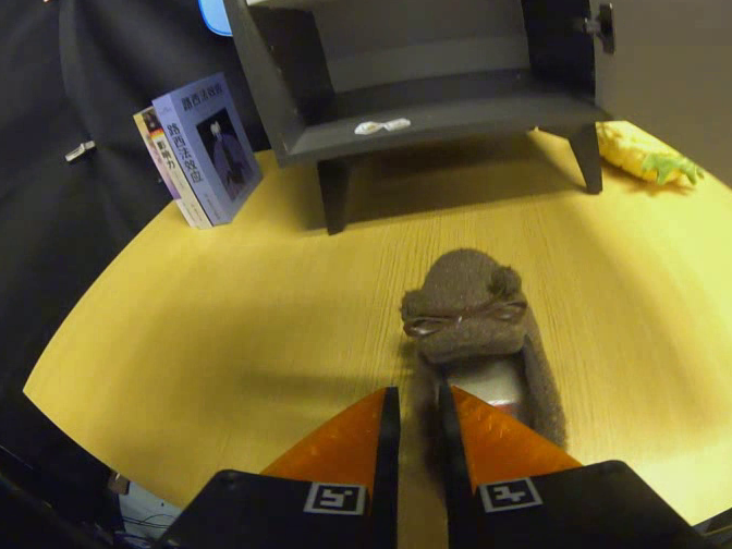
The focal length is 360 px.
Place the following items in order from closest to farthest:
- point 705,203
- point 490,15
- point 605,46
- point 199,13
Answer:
1. point 605,46
2. point 705,203
3. point 490,15
4. point 199,13

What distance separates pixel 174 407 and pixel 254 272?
0.631 feet

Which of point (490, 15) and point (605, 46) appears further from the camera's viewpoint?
point (490, 15)

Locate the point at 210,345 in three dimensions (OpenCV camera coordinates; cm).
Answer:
(-15.0, 8.0, 31.6)

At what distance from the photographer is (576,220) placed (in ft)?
1.067

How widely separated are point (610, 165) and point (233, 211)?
1.815ft

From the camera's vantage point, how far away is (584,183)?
368mm

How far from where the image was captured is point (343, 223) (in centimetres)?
41.4

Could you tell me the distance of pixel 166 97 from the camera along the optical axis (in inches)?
13.83

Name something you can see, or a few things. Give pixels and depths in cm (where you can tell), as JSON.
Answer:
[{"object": "fuzzy brown slipper", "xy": [473, 327]}, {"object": "yellow wood desk", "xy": [200, 349], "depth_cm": 31.4}, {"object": "shoe cabinet", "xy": [407, 10], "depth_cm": 39.8}, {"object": "yellow-green toy", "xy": [646, 156], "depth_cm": 28.8}]

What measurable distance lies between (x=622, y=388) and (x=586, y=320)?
72 millimetres

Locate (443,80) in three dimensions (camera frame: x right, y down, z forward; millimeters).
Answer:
(107, -330, 447)

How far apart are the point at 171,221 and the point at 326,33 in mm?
447

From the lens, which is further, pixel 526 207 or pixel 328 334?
pixel 526 207

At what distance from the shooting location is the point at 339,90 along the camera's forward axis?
1.663ft

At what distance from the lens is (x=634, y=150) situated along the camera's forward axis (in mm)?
298

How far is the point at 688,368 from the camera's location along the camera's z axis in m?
0.171

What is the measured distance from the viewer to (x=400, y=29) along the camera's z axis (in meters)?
0.425
